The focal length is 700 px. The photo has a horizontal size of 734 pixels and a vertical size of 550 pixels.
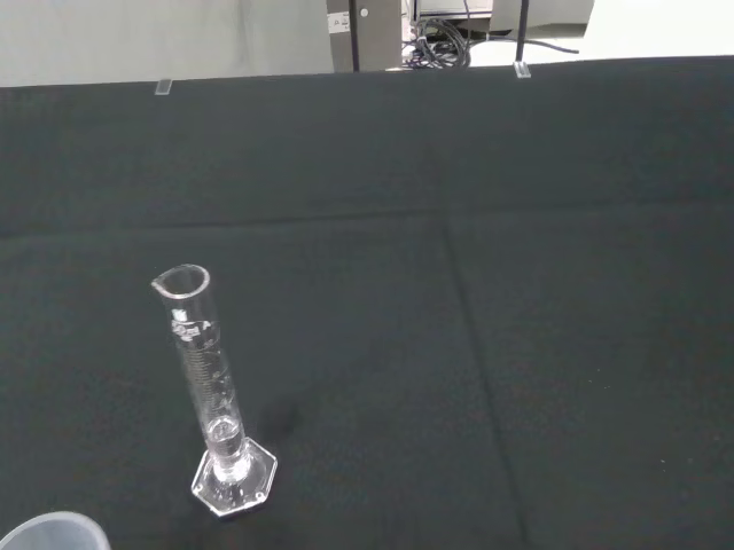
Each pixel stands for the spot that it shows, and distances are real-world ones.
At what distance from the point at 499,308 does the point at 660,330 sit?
139mm

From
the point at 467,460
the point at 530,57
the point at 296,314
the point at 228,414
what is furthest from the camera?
the point at 530,57

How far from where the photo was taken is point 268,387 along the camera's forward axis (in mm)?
579

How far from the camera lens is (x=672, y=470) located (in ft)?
1.699

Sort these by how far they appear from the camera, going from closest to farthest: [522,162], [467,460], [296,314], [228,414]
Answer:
1. [228,414]
2. [467,460]
3. [296,314]
4. [522,162]

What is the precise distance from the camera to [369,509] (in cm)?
49.8

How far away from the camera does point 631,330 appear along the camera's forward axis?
621 mm

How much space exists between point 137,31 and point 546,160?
150.7 cm

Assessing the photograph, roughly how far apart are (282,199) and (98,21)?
1441 millimetres

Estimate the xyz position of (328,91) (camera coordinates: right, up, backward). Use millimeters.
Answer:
(-56, 253, -956)

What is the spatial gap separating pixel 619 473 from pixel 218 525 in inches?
11.43

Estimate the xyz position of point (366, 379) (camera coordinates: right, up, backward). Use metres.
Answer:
(-0.003, -0.087, -0.584)

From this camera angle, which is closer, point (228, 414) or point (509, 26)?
point (228, 414)

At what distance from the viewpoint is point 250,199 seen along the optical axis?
2.540 feet

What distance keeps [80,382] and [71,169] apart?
33.6cm

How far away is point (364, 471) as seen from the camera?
20.48 inches

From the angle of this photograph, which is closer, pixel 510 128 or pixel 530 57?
pixel 510 128

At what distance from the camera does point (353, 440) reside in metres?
0.540

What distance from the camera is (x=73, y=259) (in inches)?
27.71

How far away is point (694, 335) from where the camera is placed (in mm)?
617

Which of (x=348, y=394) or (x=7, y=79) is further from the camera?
(x=7, y=79)

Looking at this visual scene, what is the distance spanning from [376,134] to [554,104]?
0.241 metres

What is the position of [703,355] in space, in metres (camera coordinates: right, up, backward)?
(0.282, -0.067, -0.599)
